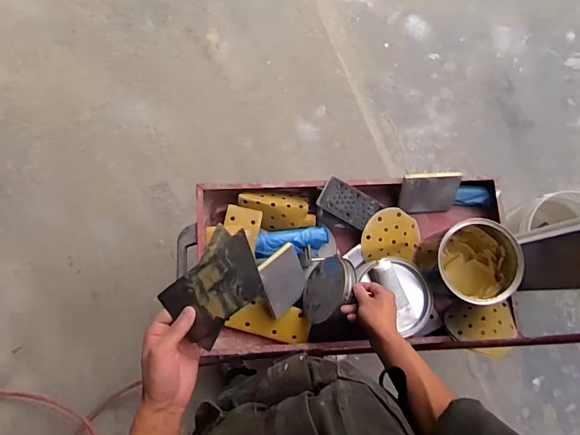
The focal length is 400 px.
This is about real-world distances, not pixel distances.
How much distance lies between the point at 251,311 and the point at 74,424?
0.903 m

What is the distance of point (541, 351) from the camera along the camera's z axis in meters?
1.455

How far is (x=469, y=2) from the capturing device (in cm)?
160.6

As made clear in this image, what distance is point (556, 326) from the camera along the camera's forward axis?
4.951ft

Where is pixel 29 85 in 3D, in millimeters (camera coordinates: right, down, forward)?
(-1073, -545, 1650)

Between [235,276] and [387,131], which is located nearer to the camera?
[235,276]

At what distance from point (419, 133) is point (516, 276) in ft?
3.231

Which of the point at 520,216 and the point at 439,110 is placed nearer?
the point at 520,216

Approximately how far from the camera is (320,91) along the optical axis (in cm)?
161.6

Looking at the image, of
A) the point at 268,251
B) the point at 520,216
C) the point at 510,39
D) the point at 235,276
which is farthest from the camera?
the point at 510,39

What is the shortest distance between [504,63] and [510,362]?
119.1 centimetres

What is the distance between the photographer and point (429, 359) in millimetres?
1372

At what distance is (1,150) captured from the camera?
154.1 centimetres

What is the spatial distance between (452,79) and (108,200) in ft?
4.706

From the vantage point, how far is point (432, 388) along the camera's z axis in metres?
0.531

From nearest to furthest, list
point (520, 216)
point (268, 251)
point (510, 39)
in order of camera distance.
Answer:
point (268, 251)
point (520, 216)
point (510, 39)

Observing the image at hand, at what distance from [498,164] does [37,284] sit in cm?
180.6

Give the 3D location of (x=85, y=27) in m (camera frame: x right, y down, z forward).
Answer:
(-0.853, -0.791, 1.670)

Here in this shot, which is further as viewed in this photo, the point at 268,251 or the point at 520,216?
the point at 520,216

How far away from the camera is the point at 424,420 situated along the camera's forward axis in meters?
0.519

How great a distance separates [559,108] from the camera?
1560 millimetres

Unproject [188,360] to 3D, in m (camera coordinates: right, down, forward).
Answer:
(-0.125, 0.176, 0.496)

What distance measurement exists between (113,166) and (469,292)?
1.321 m
